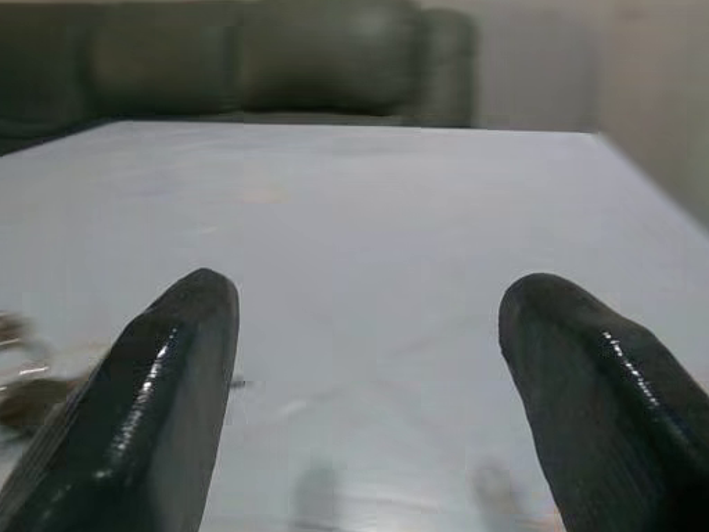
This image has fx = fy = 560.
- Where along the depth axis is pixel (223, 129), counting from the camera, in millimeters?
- About 897 millimeters.
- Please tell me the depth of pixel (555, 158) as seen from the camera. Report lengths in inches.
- About 30.8 inches.
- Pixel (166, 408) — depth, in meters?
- About 0.062 meters.
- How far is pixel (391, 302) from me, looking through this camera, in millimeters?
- About 335 millimeters.
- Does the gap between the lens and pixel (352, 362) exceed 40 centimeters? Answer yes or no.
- No.
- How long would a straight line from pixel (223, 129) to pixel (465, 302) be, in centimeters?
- About 67.1 centimeters.
